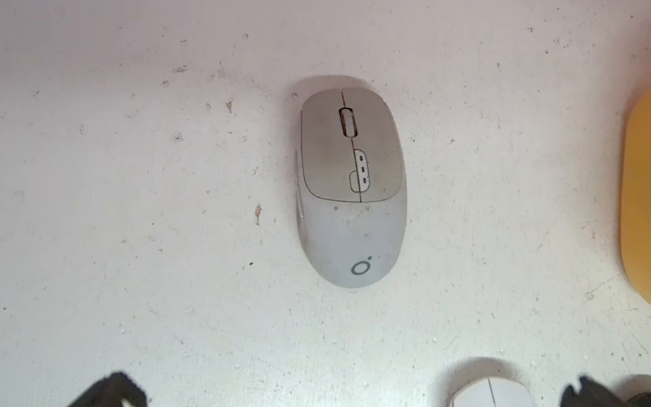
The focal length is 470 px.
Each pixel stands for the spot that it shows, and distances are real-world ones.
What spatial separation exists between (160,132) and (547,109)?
0.806 feet

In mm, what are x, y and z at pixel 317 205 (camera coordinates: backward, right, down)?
(-256, -4, 0)

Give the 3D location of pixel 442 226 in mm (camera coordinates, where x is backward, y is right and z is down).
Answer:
(-298, 74, 12)

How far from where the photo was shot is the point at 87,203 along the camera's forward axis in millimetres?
277

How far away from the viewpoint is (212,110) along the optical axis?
283 mm

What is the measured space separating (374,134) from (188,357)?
0.520 ft

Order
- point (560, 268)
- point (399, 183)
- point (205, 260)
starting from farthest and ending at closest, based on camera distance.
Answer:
point (560, 268), point (205, 260), point (399, 183)

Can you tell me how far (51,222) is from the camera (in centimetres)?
27.6

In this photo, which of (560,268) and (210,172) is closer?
(210,172)

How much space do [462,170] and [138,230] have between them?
198 millimetres

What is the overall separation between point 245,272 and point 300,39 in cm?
13.6

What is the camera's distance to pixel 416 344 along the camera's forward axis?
0.298m

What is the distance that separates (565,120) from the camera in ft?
0.994

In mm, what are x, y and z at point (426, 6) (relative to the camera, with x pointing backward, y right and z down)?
(-294, 66, -121)

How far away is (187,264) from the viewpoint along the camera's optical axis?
28.3cm

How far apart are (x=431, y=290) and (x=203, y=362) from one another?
0.140m

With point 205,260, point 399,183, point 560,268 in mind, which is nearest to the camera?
point 399,183

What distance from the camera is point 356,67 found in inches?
11.43

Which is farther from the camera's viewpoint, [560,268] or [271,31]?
[560,268]

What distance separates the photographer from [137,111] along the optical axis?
0.279 m

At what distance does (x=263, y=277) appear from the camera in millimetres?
288

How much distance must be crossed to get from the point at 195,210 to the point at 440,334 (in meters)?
0.165

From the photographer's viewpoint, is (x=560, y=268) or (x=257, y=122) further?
(x=560, y=268)
